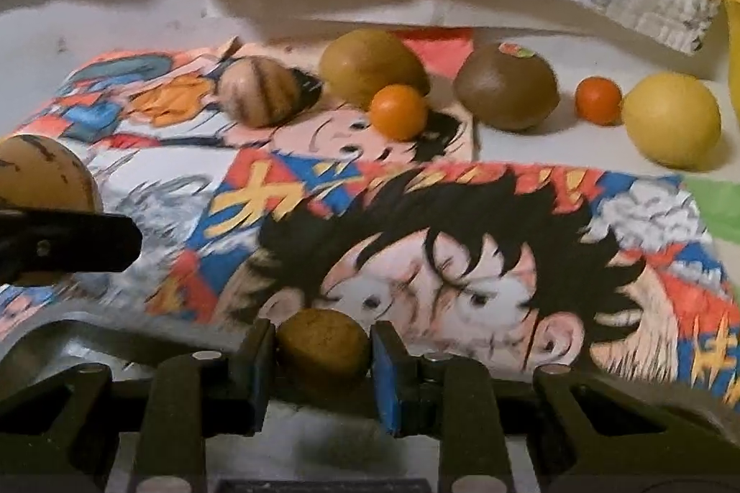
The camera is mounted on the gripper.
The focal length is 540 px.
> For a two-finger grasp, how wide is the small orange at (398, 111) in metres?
0.036
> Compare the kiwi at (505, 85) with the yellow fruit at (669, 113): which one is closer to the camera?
yellow fruit
